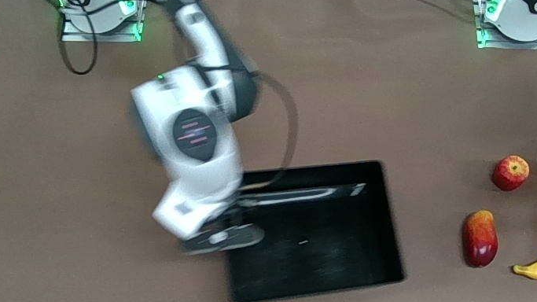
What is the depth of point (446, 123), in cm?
118.8
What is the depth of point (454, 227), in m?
1.104
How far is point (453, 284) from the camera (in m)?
1.063
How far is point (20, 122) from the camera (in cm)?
119.0
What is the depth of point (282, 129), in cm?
118.3
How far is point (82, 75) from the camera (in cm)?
122.5
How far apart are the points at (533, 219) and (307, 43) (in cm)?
66.2
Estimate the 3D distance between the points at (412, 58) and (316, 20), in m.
0.254
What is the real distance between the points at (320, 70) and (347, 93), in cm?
8.7
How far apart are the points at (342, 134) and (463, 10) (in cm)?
46.4
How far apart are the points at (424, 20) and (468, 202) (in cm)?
48.1
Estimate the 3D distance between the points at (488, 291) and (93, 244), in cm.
83.4
